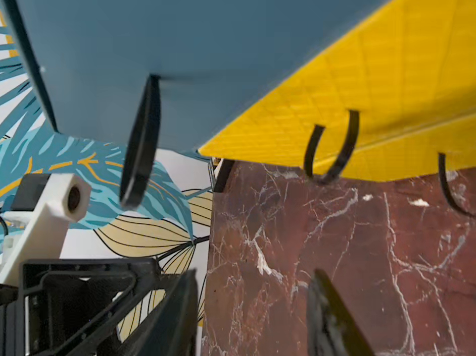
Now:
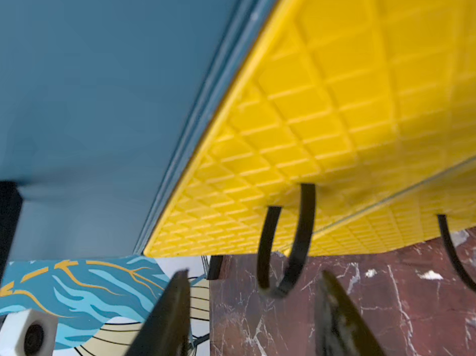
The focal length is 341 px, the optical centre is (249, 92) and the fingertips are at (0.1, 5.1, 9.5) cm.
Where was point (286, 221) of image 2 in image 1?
[326, 138]
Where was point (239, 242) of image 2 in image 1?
[276, 152]
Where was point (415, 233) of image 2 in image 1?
[415, 167]
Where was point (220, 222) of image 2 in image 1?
[273, 132]
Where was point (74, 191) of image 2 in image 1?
[197, 90]
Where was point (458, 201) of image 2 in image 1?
[459, 143]
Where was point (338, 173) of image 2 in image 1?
[380, 106]
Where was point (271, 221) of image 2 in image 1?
[315, 135]
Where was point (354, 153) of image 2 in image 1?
[399, 92]
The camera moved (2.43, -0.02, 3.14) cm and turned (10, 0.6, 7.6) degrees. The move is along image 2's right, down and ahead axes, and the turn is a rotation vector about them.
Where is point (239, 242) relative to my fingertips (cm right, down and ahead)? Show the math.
Match in image 1: (276, 152)
Lens distortion: small
Corrected for the turn = (276, 152) rotated by (-10, -0.6, -7.6) degrees = (286, 212)
Shift in x = 286 − 239 = 47 px
Pixels from centre = 286 − 249 = 37 px
Depth = (focal length × move right − pixels from centre × move ahead) / shift = (341 × 2.43 − 37 × 3.14) / 47 = (828.63 − 116.18) / 47 = 712.45 / 47 = 15.2 cm
Right of the camera ≈ -0.5 cm
Down from the camera ≈ 6.2 cm
From the fingertips = (right, down, depth) − fingertips = (-0.5, 6.2, 15.2) − (0.1, 5.1, 9.5) = (-0.6, 1.1, 5.7) cm
Would the fingertips close on that exact spot? no
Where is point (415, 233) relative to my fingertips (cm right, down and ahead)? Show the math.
Match in image 1: (415, 167)
Lens distortion: small, but non-square pixels can throw off triangulation
Depth ≈ 16.4 cm
Right of the camera ≈ 8.0 cm
Down from the camera ≈ 6.3 cm
From the fingertips = (right, down, depth) − fingertips = (8.0, 6.3, 16.4) − (0.1, 5.1, 9.5) = (7.9, 1.2, 6.9) cm
Would the fingertips close on that exact spot? no
